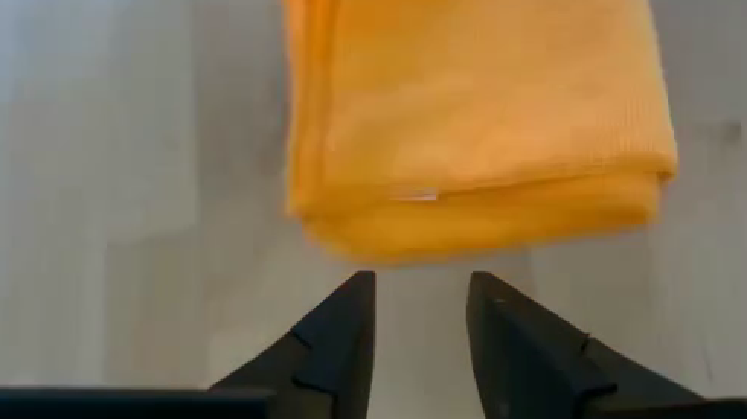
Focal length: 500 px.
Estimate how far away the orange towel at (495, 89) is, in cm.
20.1
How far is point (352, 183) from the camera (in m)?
0.197
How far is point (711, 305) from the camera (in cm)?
19.0
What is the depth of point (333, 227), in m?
0.203
